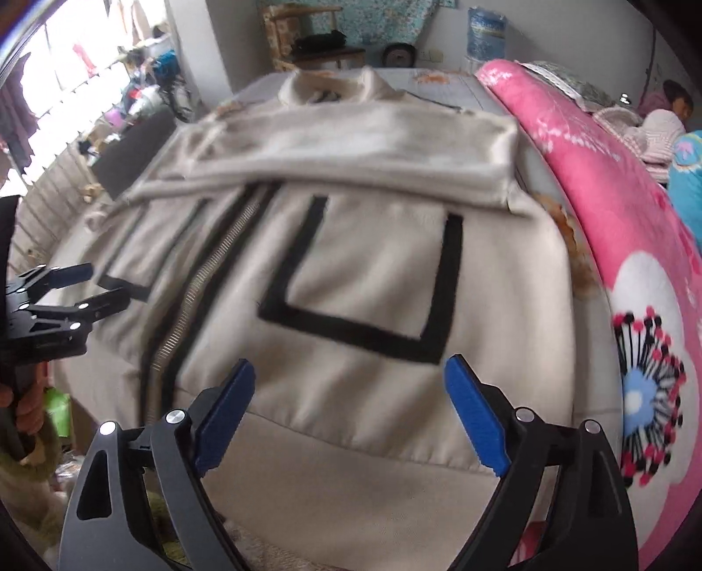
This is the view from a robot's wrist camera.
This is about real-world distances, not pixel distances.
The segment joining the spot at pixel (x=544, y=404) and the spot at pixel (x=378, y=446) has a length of nine centimetres.
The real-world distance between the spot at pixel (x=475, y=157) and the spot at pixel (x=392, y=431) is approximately twenty-four centimetres.
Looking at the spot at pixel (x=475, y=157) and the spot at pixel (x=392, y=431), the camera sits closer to the spot at pixel (x=392, y=431).
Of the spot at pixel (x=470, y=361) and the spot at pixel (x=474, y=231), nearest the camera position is the spot at pixel (x=470, y=361).
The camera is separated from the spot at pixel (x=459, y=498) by ten centimetres.
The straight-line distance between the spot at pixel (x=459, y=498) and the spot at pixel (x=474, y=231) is eighteen centimetres.
